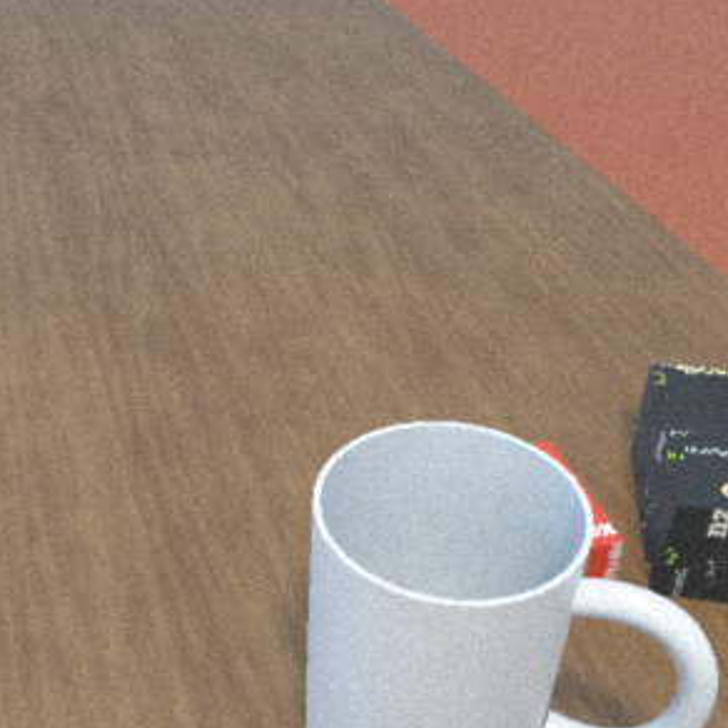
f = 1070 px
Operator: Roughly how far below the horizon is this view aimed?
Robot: 33 degrees.
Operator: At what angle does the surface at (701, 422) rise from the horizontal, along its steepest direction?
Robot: 0 degrees.
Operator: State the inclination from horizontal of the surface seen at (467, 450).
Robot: 90 degrees.
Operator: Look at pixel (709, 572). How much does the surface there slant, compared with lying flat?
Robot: 90 degrees.
